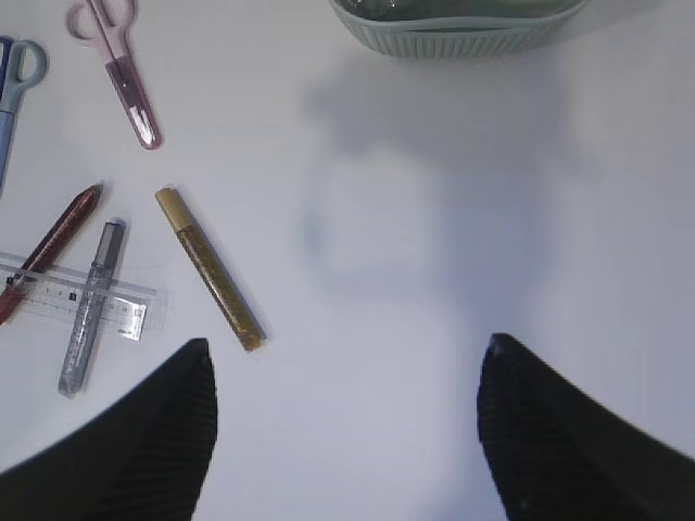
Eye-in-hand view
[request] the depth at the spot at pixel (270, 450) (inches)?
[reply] About 14.9in
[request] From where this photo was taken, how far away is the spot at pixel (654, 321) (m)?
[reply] About 0.345m
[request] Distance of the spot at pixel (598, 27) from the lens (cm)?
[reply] About 34.9cm
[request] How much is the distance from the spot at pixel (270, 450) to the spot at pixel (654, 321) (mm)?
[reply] About 272mm
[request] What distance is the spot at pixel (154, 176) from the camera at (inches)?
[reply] About 15.4in
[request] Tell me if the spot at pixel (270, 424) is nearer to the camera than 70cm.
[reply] Yes
